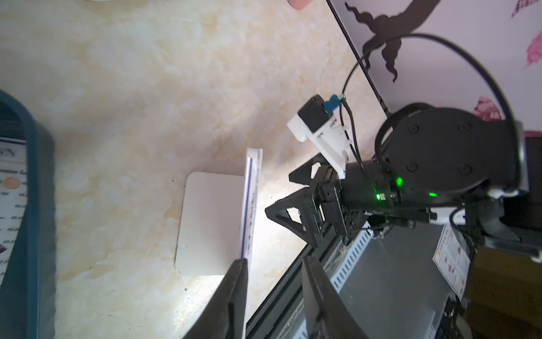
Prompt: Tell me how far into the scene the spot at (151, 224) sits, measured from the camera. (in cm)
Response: About 28.0 centimeters.

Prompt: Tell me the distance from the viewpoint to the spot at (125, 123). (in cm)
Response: About 27.8 centimeters.

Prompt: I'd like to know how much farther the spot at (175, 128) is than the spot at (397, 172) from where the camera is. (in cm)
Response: About 16.9 centimeters.

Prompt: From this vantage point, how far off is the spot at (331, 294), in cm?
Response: About 6.6 centimeters.

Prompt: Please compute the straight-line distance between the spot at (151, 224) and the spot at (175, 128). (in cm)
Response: About 14.2 centimeters.

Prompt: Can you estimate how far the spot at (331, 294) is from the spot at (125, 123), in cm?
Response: About 33.3 centimeters.

